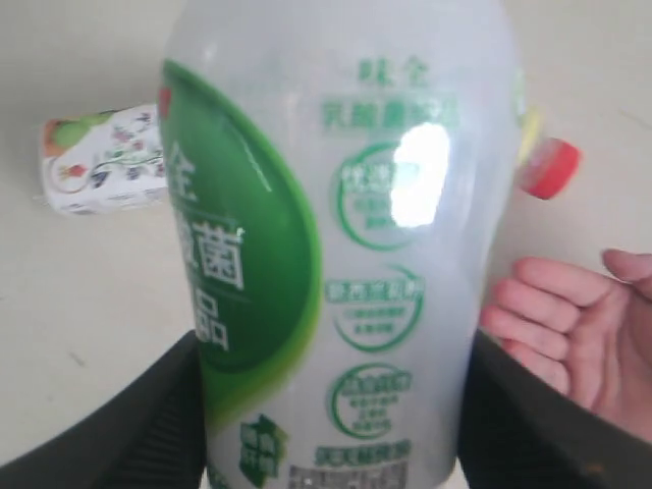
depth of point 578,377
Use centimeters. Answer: The depth is 29cm.
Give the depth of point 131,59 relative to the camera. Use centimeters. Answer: It's roughly 39cm from the lens.
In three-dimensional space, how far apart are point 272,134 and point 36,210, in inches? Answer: That's roughly 15in.
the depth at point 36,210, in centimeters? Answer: That's 38cm.
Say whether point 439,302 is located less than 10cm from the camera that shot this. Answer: Yep
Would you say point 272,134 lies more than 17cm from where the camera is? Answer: Nope
